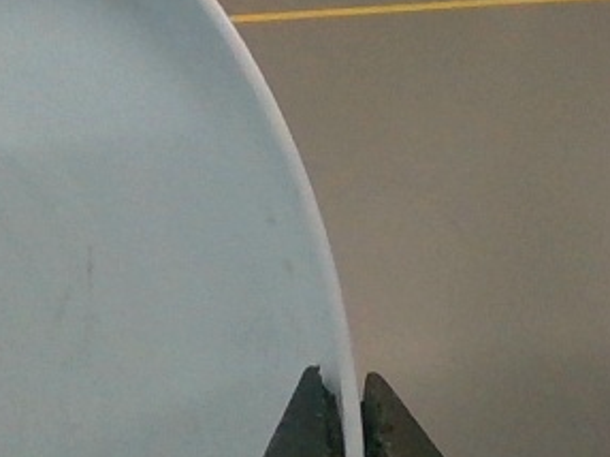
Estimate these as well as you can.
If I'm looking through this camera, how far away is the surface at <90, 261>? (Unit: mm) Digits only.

120

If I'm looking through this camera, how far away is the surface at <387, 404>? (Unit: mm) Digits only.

89

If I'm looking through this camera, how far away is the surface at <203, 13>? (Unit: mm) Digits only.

95

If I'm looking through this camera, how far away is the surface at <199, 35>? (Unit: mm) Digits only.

99

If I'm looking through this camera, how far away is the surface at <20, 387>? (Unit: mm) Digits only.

122

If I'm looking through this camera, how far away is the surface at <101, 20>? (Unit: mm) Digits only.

118

